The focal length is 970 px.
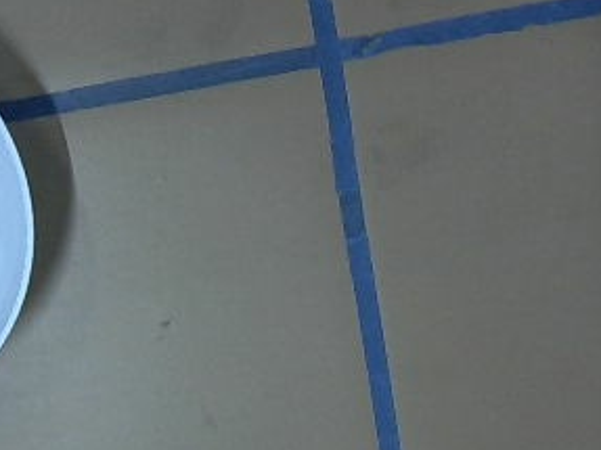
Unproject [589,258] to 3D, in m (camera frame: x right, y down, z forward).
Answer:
(0.131, 0.015, 0.449)

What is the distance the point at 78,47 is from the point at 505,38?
18.5 centimetres

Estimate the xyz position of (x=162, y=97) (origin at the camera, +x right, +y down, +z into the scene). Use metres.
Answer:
(-0.061, -0.056, 0.428)

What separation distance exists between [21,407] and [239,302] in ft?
0.386

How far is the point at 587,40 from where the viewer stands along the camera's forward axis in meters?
0.426

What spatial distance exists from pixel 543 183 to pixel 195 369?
181 millimetres

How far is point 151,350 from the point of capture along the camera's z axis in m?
0.456

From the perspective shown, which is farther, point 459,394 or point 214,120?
point 459,394

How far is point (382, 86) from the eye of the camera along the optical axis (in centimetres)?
42.8

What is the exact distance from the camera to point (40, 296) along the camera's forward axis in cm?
44.9

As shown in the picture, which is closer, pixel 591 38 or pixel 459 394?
pixel 591 38

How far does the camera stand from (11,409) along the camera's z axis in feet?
1.516

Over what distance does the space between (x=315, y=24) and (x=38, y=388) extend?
214mm

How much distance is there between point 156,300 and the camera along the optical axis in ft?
1.477

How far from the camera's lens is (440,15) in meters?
0.422

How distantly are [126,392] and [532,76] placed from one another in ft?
0.773

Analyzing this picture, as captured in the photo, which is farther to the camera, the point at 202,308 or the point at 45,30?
the point at 202,308

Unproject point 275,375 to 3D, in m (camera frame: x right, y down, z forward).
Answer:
(-0.012, 0.071, 0.459)

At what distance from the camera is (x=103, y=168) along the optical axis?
1.428ft

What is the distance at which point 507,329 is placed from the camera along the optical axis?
456 millimetres

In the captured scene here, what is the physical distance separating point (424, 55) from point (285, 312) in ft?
0.433
